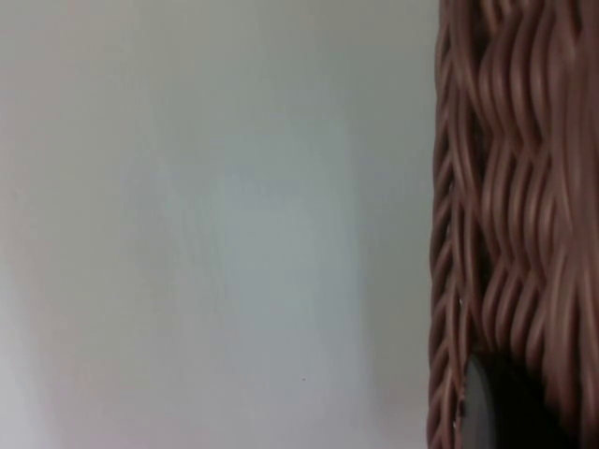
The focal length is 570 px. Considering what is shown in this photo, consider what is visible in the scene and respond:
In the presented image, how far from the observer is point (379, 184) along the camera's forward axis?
263mm

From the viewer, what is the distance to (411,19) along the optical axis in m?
0.25

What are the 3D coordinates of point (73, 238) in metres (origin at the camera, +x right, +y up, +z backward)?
(-0.086, -0.002, -0.217)

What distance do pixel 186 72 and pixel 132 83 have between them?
0.071 ft

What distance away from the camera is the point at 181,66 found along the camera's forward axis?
0.23 meters

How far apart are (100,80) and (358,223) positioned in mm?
124

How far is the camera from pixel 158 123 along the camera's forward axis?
227mm

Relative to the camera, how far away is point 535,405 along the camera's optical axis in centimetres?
12.0

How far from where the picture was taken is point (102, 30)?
0.21 metres

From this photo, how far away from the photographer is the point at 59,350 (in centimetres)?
21.8

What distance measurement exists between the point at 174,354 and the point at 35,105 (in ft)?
0.36

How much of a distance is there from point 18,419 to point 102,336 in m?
0.04

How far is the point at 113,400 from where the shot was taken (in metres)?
0.23

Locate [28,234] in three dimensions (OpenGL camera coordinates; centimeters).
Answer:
(-9.9, 0.0, -20.9)

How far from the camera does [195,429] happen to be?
9.67 inches

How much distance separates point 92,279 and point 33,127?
5.9 cm

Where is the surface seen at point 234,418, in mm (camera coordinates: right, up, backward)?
(-30, -81, -253)

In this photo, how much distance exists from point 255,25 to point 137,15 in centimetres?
4.6
